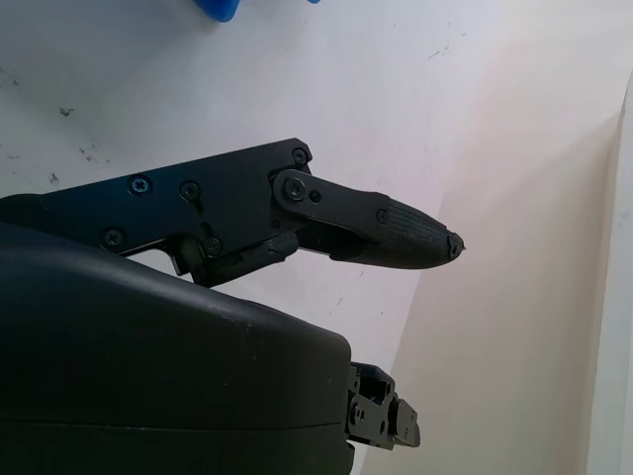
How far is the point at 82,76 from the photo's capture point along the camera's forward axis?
173 mm

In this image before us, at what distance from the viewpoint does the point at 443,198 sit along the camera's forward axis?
1.932ft

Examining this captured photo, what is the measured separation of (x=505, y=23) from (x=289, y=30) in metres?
0.567

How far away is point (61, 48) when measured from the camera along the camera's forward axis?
16.5 cm

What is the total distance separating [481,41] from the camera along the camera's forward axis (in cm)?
60.3

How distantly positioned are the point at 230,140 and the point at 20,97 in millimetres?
108

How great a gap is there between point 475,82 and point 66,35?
584 mm

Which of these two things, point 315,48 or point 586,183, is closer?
point 315,48

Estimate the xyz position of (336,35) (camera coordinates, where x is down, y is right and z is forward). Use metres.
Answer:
(-0.167, 0.010, 0.317)

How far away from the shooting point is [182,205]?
7.9 centimetres

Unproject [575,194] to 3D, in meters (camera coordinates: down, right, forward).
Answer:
(-0.063, 0.357, 0.549)

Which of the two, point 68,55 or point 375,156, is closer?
point 68,55

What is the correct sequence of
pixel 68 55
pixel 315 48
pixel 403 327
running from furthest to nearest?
pixel 403 327
pixel 315 48
pixel 68 55

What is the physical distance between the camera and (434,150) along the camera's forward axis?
1.682 feet

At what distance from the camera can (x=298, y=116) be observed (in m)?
0.291

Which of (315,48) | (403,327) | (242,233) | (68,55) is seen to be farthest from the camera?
(403,327)

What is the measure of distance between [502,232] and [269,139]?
419mm

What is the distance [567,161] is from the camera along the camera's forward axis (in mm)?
567

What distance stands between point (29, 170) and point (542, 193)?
59.7 cm

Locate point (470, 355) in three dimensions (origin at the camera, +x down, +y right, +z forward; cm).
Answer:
(15.7, 19.5, 51.9)

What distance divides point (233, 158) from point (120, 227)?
28 millimetres

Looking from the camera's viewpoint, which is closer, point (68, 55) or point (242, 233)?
point (242, 233)

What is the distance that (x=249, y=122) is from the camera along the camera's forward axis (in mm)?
253
